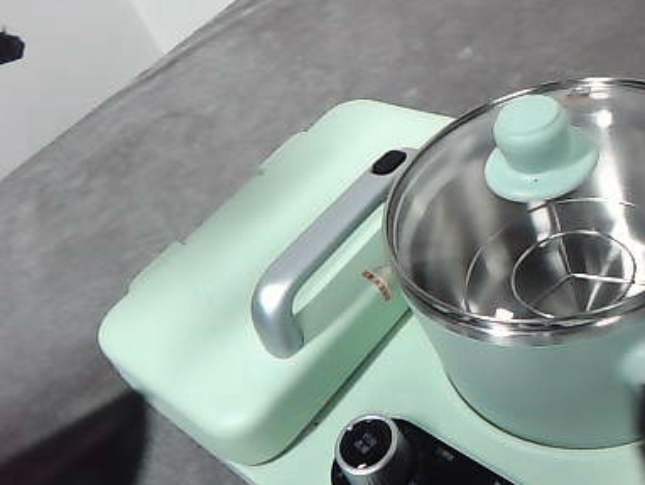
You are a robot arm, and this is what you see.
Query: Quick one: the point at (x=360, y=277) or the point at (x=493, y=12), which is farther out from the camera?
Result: the point at (x=493, y=12)
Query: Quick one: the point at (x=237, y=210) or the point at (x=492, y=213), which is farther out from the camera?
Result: the point at (x=237, y=210)
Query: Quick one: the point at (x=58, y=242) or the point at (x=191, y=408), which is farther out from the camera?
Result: the point at (x=58, y=242)
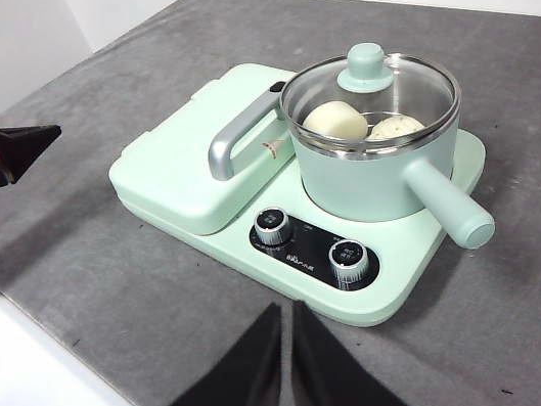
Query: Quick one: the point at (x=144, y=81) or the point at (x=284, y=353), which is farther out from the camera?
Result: the point at (x=144, y=81)
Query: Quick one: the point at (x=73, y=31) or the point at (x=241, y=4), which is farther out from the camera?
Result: the point at (x=73, y=31)
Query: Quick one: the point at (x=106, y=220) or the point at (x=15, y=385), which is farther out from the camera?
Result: the point at (x=106, y=220)
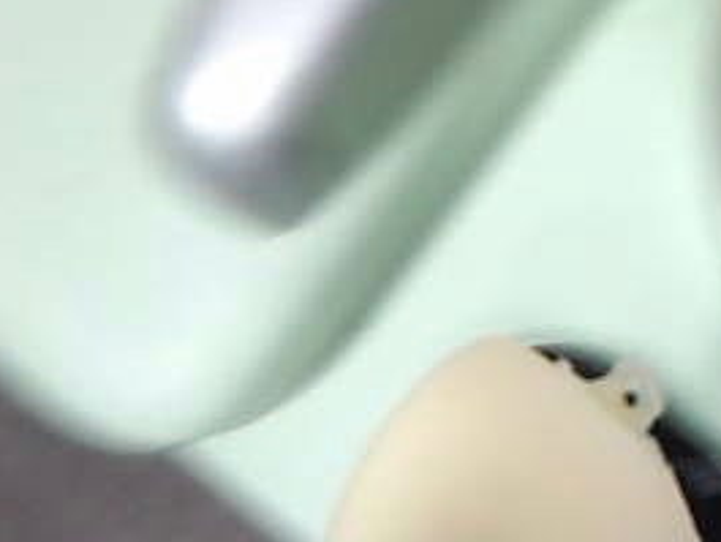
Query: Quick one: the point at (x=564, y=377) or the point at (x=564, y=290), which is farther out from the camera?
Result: the point at (x=564, y=290)
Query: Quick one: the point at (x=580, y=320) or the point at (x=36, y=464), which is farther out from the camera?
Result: the point at (x=36, y=464)
